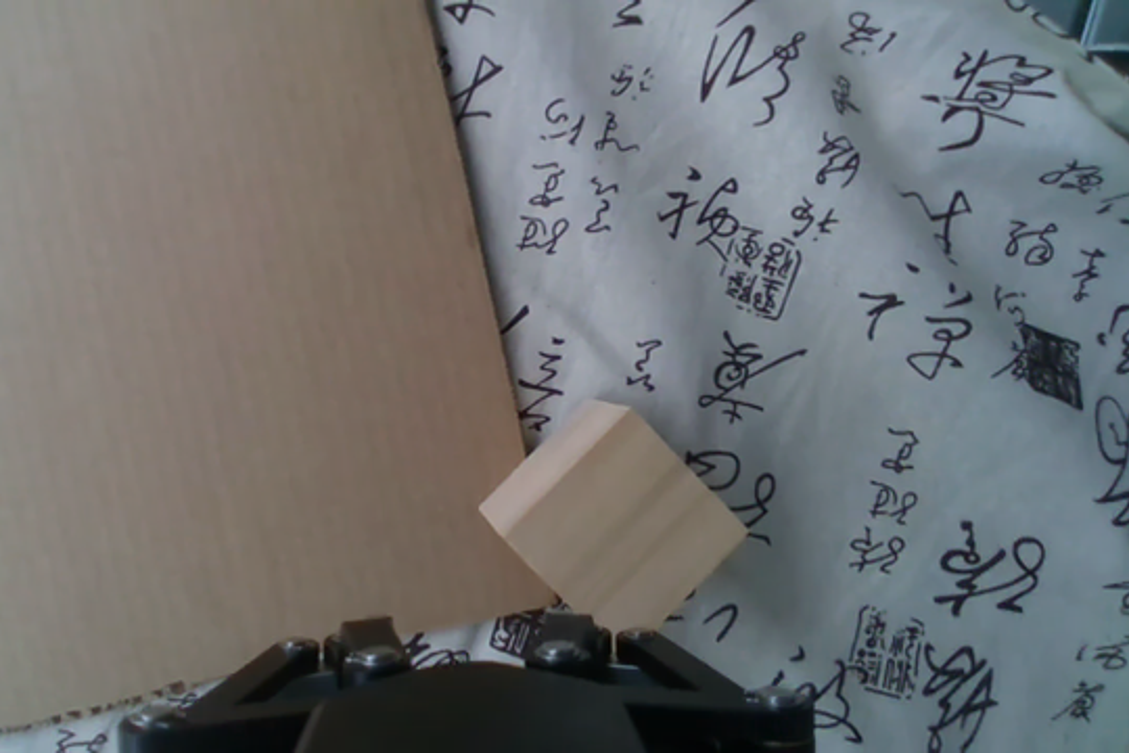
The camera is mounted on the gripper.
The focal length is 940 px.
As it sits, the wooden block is 62 mm tall.
